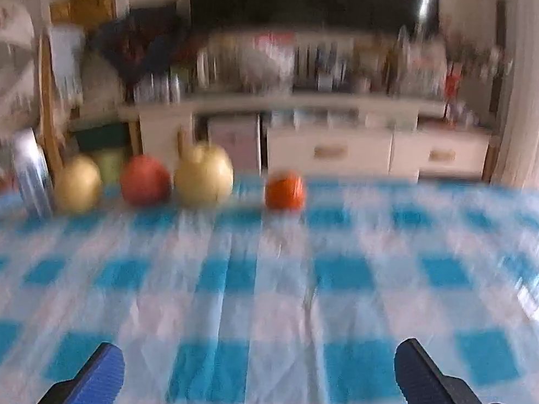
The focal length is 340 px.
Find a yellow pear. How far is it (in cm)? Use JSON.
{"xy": [78, 185], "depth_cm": 42.3}
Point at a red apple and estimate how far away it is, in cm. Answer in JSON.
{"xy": [145, 180], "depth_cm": 42.9}
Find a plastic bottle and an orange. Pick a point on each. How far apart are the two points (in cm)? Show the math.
Plastic bottle: at (33, 182), depth: about 41.9 cm
Orange: at (285, 190), depth: about 40.4 cm
Offset across the image: about 37.8 cm
Depth offset = 41.9 - 40.4 = 1.5 cm
Straight-line distance = sqrt(offset across the image^2 + depth offset^2) = sqrt(37.8^2 + 1.5^2) = 37.8 cm
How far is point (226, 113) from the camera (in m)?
1.378
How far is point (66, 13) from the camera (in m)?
1.224
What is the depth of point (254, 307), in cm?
28.5
